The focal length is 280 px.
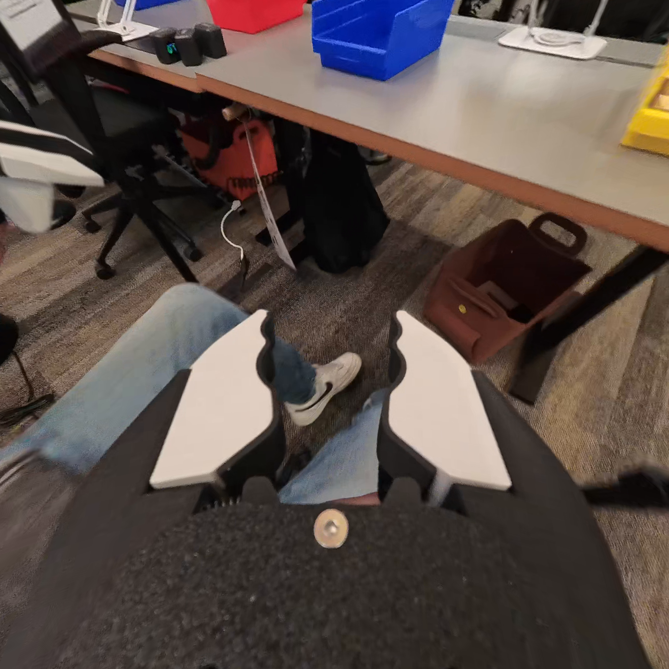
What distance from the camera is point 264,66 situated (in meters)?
0.701

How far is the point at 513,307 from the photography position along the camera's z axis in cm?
112.1

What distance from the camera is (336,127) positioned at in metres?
0.554

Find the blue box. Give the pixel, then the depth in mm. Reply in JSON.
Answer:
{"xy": [376, 39], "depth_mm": 776}

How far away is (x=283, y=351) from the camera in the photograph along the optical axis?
468 millimetres

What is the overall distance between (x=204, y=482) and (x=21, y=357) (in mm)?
1554

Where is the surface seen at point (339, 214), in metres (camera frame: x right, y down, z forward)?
(0.018, -0.459, 1.072)

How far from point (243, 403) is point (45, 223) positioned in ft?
0.897

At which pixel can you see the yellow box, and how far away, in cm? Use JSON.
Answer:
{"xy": [648, 127], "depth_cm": 42.0}

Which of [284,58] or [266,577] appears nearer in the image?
[266,577]

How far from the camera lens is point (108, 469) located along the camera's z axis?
6.2 centimetres

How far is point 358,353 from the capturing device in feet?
3.434

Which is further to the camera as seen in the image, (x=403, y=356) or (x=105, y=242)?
(x=105, y=242)

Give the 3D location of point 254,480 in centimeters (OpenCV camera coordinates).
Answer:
(-1.7, 3.1, 6.0)

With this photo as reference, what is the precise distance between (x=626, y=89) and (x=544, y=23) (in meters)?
1.522

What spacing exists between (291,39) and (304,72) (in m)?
0.255

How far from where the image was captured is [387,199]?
151.5cm

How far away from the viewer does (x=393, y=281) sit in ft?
4.007

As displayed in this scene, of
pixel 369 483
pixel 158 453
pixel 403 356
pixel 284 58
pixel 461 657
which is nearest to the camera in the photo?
pixel 461 657
